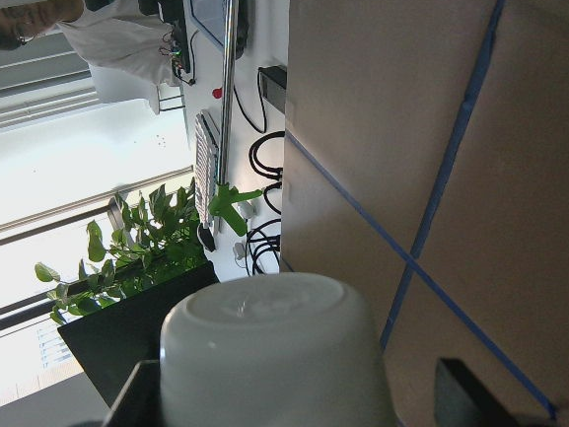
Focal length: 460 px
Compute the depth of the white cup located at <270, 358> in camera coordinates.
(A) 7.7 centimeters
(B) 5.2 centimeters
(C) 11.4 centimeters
C

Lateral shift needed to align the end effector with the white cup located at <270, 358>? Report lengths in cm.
1.0 centimeters to the left

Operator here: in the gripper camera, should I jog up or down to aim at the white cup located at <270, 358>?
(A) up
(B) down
A

